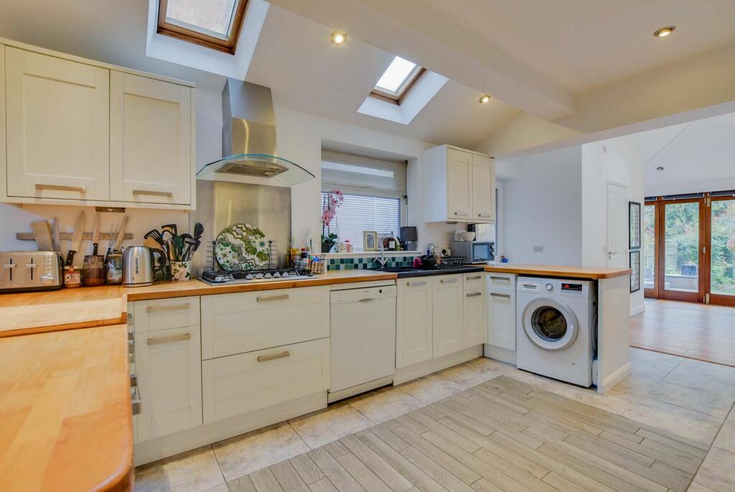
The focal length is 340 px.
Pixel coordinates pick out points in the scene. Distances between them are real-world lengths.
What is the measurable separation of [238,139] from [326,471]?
2177mm

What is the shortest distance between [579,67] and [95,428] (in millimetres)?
3351

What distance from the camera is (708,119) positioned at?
194 inches

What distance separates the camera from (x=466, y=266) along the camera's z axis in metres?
3.56

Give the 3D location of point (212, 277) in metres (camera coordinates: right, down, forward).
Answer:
(-1.02, 0.21, 2.24)

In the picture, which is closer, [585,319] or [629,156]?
[585,319]

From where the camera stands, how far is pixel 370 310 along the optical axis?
2658 millimetres

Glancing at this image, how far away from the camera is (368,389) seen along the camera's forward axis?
2.71 m

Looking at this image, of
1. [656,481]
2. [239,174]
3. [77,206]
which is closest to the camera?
[656,481]

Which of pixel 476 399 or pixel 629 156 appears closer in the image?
pixel 476 399

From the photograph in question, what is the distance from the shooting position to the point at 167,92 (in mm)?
2117

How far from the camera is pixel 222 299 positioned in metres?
2.04

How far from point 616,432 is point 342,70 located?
10.5ft

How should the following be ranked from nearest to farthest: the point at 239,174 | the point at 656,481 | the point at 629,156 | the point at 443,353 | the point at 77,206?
the point at 656,481 < the point at 77,206 < the point at 239,174 < the point at 443,353 < the point at 629,156

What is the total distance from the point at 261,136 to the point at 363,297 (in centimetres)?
143

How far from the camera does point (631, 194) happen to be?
18.6 feet

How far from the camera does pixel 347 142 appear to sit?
3242mm

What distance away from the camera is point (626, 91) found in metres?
2.78

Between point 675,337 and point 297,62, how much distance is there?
5.32 meters

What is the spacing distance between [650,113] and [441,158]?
1.74 metres

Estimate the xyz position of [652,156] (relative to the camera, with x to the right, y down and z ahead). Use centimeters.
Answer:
(519, -162, 621)

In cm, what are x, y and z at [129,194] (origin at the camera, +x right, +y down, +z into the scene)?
(-141, -31, 202)

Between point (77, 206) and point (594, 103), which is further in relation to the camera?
point (594, 103)
